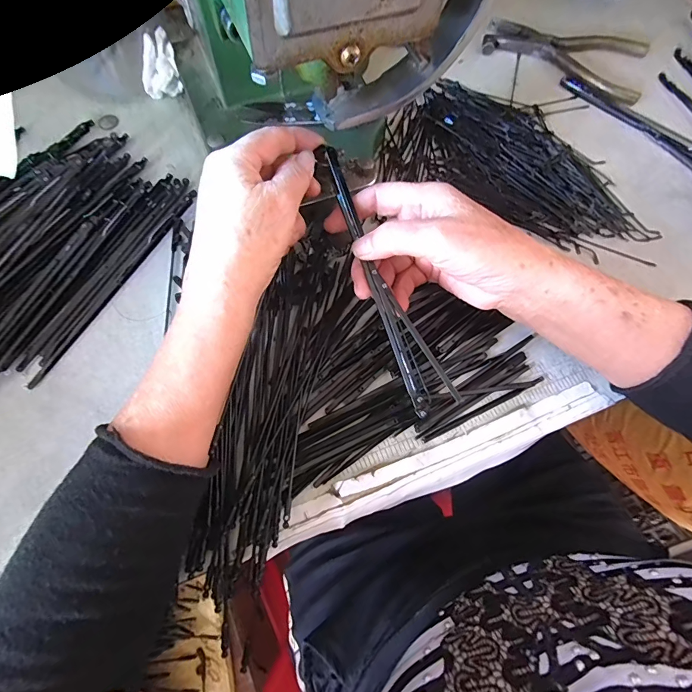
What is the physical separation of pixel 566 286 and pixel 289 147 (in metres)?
0.188

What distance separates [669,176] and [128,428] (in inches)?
18.45

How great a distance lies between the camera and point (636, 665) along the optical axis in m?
0.177

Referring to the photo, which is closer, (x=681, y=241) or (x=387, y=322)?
(x=387, y=322)

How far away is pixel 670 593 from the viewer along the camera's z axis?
208 millimetres

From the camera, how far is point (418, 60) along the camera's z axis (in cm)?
23.3

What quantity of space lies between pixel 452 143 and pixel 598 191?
0.431ft

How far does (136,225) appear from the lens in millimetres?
313

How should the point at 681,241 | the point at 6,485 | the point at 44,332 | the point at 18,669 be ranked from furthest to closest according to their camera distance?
1. the point at 681,241
2. the point at 44,332
3. the point at 6,485
4. the point at 18,669

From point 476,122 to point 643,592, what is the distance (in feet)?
1.200

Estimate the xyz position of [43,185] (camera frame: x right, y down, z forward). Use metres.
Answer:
(-0.231, -0.123, 0.304)

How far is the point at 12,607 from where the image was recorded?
0.533ft

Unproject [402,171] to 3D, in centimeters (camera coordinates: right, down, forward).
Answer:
(4.9, -15.1, 34.4)

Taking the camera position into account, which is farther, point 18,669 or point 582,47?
point 582,47

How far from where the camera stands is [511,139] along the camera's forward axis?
350 mm

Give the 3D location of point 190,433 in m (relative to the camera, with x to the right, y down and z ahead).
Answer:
(-0.078, 0.044, 0.199)

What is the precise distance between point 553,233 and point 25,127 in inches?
18.29

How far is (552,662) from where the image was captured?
191 mm

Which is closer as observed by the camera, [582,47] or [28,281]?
[28,281]

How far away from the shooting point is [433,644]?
0.744 feet

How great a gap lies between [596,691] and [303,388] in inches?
8.15

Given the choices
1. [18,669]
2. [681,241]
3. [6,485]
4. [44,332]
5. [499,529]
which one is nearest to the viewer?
[18,669]

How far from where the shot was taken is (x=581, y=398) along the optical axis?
0.927 ft
